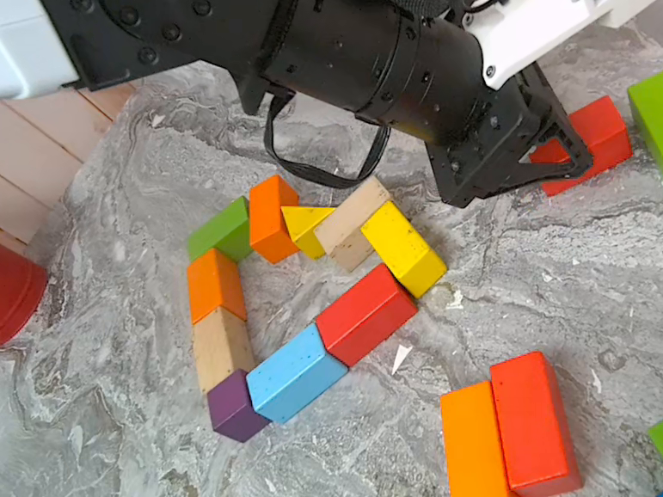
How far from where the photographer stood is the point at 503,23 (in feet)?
0.89

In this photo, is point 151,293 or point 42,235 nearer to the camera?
point 151,293

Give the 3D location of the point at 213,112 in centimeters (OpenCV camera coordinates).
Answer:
(-12.2, -14.1, 67.3)

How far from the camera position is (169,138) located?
0.69 m

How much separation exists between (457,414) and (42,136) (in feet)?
2.24

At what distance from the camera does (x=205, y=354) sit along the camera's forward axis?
1.423ft

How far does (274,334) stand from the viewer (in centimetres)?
44.5

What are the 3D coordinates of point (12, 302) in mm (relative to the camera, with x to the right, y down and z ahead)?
(-306, 49, 647)

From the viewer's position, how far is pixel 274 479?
382 mm

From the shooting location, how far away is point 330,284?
437 mm

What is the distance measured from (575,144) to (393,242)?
0.13 meters

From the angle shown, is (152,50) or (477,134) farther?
(477,134)

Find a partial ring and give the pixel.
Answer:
(293,372)

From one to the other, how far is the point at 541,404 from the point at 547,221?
0.12m

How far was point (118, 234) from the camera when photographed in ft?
2.13

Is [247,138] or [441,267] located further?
[247,138]

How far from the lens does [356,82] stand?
0.27 metres

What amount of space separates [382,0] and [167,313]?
0.36 m
